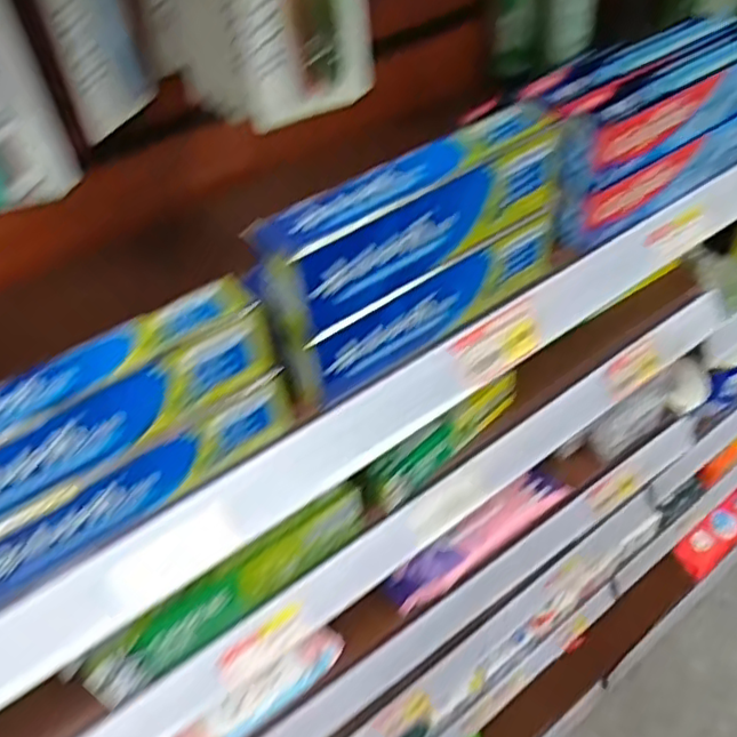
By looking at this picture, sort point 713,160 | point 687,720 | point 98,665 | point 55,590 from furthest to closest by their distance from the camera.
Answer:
point 687,720 → point 713,160 → point 98,665 → point 55,590

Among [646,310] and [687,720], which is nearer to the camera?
[646,310]

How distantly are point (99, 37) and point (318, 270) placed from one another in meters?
0.210

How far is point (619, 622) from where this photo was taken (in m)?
1.544

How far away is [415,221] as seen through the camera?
14.69 inches

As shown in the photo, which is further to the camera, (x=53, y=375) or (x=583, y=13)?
(x=583, y=13)

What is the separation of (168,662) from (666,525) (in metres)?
0.985

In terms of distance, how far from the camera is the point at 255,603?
0.477 metres

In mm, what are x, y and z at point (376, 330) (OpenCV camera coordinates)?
(5, -22, 406)

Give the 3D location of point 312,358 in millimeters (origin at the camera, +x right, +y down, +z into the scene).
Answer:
(-31, -6, 384)

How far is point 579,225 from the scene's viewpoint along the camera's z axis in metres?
0.490

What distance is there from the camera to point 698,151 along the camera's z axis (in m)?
0.514

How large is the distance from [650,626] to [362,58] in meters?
1.521

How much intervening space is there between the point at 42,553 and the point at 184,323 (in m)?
0.131

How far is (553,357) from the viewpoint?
0.609 meters

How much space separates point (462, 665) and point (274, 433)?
0.765 meters

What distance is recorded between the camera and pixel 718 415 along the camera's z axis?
3.355ft

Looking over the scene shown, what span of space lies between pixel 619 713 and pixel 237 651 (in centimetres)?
129.0

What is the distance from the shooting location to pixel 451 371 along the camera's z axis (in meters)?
0.445

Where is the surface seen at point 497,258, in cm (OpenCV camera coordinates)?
(8.2, -6.9, 43.6)

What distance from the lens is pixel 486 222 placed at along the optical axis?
412 mm

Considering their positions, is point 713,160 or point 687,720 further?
point 687,720

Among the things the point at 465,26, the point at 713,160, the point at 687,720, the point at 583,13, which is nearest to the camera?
the point at 713,160
